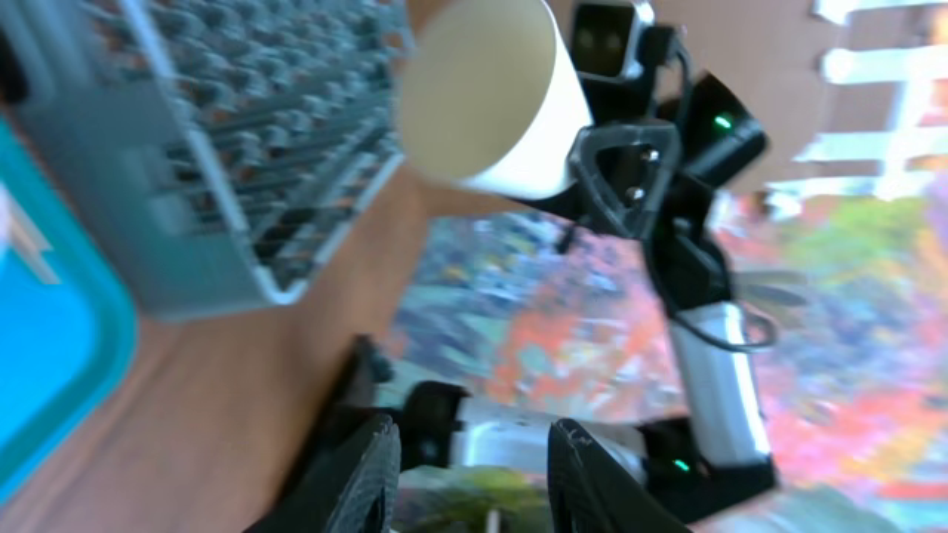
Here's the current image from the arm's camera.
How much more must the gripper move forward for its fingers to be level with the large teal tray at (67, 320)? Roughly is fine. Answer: 18 cm
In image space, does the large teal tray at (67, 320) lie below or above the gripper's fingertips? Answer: Above
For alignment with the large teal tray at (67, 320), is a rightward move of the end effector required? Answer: No
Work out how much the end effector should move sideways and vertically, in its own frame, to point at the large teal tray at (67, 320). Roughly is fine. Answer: 25 cm left, then 9 cm down
